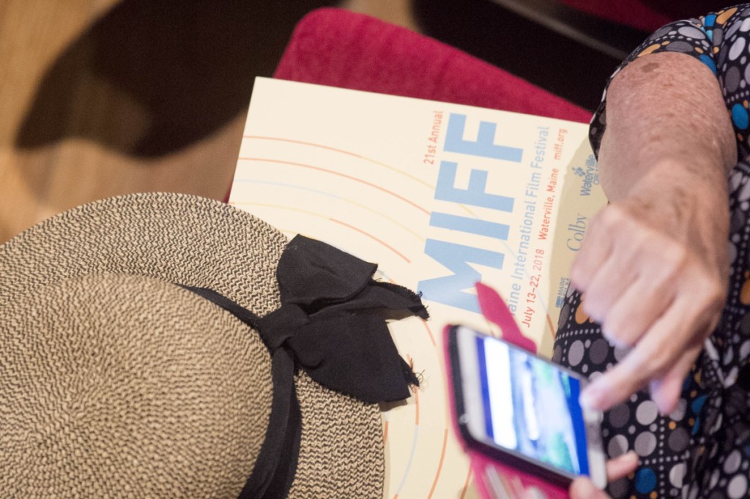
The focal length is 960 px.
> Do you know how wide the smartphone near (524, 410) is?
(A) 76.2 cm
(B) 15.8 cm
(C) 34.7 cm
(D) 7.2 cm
D
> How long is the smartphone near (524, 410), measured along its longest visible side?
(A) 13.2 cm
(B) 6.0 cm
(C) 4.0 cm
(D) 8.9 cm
A
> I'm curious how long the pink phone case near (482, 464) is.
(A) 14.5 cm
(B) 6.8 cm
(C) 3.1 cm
A
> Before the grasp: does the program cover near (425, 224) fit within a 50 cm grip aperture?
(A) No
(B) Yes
B
